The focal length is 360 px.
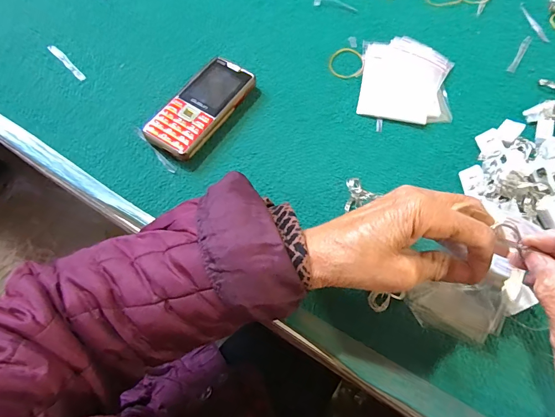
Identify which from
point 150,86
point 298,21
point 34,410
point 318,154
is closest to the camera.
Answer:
point 34,410

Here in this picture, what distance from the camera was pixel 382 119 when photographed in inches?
15.36

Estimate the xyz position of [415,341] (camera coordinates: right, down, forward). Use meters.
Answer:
(0.112, 0.108, 0.295)

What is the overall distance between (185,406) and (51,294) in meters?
0.199

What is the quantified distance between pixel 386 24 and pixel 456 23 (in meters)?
0.088

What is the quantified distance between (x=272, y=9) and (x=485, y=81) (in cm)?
27.3

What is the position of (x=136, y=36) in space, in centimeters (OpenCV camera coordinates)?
(-17.4, -21.2, 44.6)

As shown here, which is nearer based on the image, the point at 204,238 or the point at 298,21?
the point at 204,238

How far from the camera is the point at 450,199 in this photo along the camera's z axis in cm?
24.9

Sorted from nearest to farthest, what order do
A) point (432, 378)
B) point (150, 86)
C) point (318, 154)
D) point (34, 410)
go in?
point (34, 410) < point (432, 378) < point (318, 154) < point (150, 86)

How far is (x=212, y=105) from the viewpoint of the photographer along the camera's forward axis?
0.375 m

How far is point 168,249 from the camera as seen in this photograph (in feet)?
0.869

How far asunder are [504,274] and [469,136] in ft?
0.595

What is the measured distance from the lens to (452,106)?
15.68 inches

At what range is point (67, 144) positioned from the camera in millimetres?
376

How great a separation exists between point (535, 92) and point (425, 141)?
5.83 inches

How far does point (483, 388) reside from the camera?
0.282 m

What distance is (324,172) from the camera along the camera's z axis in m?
0.363

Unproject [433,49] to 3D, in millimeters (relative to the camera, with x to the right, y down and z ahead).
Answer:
(187, -190, 433)

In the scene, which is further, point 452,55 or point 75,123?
point 452,55

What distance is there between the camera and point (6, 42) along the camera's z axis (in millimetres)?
441

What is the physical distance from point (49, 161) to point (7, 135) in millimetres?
55
